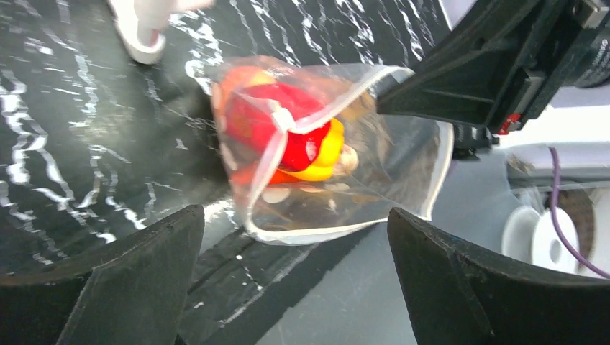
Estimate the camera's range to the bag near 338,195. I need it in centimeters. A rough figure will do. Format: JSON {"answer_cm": 32}
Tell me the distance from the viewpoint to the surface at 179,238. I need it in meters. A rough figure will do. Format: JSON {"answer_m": 0.12}
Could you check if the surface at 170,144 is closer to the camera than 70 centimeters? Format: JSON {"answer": true}
